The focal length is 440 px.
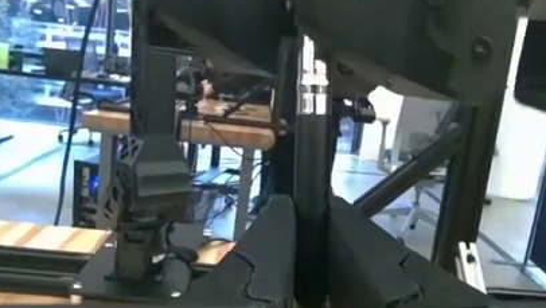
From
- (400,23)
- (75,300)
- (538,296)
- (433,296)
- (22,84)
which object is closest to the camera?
(433,296)

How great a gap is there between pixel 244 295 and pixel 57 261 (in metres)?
0.55

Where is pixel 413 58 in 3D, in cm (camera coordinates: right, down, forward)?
(3.8, -2.6, 11.7)

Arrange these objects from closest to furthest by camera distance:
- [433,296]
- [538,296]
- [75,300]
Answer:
[433,296] → [75,300] → [538,296]

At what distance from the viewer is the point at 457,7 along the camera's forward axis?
0.12m

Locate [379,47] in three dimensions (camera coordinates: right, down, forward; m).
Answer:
(0.028, -0.028, 0.113)

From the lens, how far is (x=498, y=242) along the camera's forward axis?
2846 millimetres

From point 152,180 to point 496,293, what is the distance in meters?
0.45

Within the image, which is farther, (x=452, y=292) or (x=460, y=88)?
(x=460, y=88)

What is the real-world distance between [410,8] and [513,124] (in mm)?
3438

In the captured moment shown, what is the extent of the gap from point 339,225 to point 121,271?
460 mm

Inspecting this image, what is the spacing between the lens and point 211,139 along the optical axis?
1781 millimetres

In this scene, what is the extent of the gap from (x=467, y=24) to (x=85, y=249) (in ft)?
1.96

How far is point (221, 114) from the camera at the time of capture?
6.422 feet

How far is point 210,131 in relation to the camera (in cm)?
177.9

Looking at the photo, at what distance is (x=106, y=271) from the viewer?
1.664 feet

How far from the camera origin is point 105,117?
166.6 cm

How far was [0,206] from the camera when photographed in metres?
2.73

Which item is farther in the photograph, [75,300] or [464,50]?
[75,300]

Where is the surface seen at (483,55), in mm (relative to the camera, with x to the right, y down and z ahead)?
(61, -28, 124)

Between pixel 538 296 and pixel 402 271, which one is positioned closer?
pixel 402 271

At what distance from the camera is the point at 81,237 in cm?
63.7
